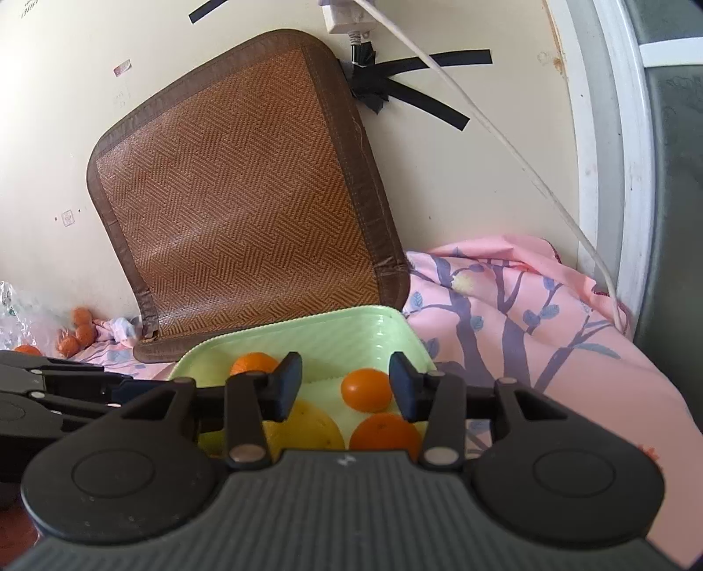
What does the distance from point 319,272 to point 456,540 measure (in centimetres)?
35.3

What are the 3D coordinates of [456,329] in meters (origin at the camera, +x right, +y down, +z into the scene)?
(0.097, 0.042, 0.269)

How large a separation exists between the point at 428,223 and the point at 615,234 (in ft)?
0.793

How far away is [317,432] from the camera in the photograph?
0.451 feet

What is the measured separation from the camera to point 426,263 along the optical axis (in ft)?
1.161

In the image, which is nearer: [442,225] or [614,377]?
[614,377]

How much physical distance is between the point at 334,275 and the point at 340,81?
0.218 m

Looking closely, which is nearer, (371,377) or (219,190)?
(371,377)

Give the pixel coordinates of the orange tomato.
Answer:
(366, 389)

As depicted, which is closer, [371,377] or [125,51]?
[371,377]

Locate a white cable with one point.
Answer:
(501, 137)

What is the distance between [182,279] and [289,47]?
1.044 feet

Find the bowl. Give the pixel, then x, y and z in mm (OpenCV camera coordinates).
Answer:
(352, 327), at (7, 35, 252)

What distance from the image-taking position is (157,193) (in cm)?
36.7

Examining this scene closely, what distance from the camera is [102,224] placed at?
0.403m

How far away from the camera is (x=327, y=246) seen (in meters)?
0.367

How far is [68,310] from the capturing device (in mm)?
476

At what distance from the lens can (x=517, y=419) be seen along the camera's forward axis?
6.4cm

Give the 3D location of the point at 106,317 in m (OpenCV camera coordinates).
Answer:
(-0.427, 0.065, 0.476)

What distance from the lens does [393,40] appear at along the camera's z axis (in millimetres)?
288
